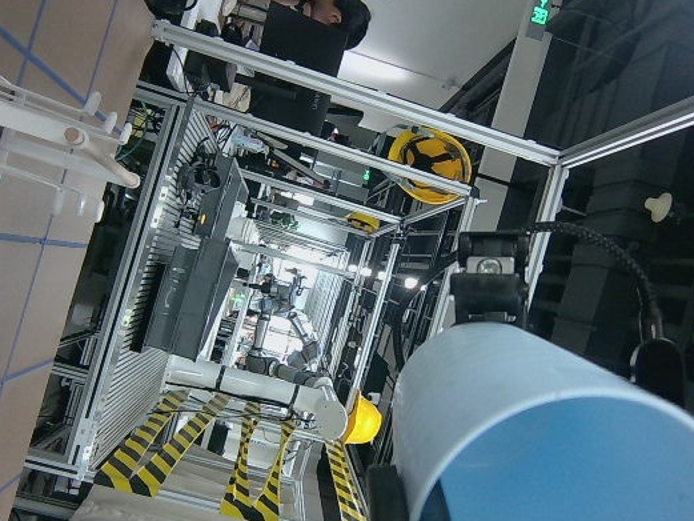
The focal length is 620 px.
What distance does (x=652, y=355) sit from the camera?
0.889 feet

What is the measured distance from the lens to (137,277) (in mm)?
1821

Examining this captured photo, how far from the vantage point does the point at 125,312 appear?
5.901 ft

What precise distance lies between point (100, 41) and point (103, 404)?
1.141 meters

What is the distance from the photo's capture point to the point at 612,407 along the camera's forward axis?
0.543 ft

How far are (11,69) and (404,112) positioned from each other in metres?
0.769

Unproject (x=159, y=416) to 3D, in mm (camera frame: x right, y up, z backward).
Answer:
(-780, -648, -2553)

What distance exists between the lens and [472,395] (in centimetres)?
14.0

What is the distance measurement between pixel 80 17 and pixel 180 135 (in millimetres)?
947

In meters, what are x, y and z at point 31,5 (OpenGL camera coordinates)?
(-0.391, 0.315, -0.779)

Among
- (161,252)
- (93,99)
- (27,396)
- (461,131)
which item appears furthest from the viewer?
(161,252)

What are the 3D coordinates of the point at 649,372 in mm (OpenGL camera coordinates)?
(134, -49, -270)

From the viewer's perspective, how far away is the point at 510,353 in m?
0.161

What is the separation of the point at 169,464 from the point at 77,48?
152.7 cm

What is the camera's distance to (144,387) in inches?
96.95

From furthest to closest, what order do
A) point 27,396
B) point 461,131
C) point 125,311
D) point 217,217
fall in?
point 217,217 → point 125,311 → point 461,131 → point 27,396

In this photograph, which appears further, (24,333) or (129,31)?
(129,31)

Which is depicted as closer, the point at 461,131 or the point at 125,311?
the point at 461,131

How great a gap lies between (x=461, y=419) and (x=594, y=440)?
6.4 cm

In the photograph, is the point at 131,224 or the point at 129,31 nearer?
the point at 129,31

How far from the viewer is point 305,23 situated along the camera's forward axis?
224.6cm

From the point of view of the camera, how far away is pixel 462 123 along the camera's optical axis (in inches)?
52.31

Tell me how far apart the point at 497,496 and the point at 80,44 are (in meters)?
0.979
